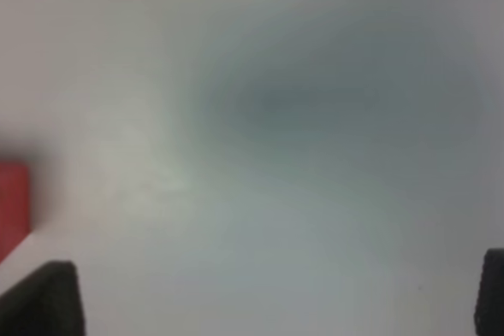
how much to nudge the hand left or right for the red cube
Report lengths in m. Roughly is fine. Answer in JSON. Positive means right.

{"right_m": -0.11}

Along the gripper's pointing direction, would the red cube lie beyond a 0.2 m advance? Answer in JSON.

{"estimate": false}

